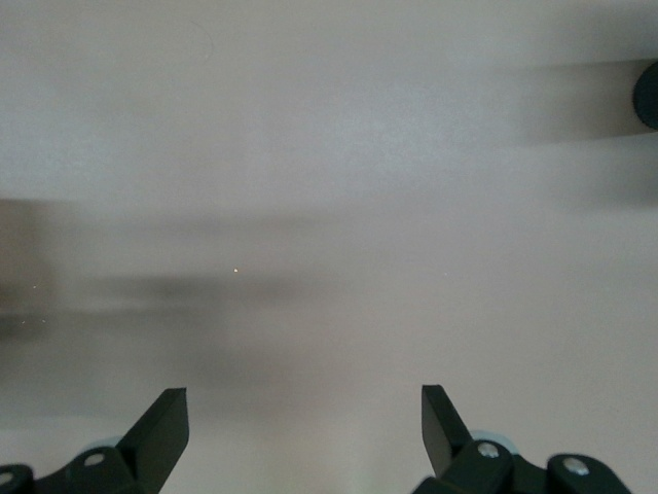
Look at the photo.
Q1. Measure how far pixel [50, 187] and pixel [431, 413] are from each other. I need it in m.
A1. Straight line: 0.636 m.

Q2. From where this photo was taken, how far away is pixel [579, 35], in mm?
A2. The camera is 528 mm from pixel [579, 35].

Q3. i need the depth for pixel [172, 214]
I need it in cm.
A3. It's 58.2 cm away.

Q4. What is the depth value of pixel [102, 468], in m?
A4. 0.100 m from the camera.

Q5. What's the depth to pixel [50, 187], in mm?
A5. About 575 mm.

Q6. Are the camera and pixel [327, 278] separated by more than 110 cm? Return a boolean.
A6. false

